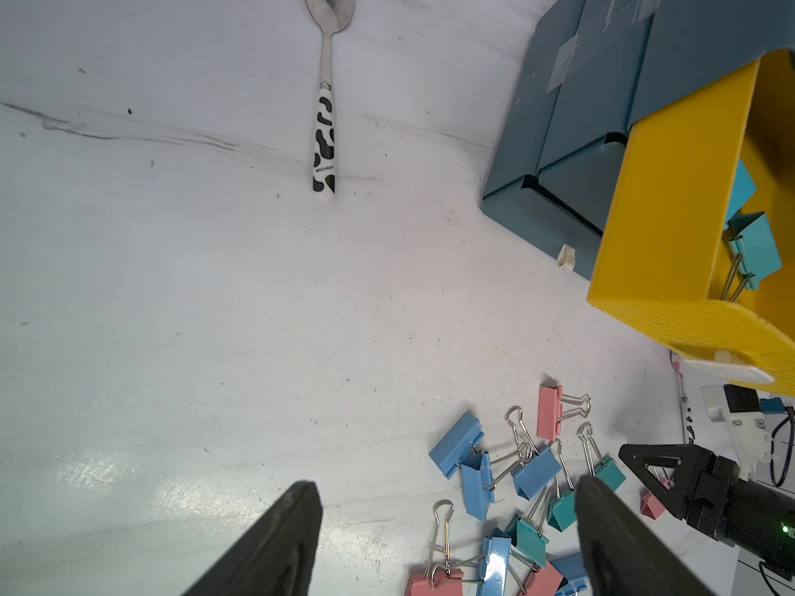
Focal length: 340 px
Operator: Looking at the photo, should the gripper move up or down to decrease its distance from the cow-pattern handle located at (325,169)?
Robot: up
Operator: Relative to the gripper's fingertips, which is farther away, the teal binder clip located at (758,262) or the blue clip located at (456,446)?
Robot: teal binder clip
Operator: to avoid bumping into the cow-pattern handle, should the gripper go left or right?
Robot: right
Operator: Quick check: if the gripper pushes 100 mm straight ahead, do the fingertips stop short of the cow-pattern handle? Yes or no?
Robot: Yes
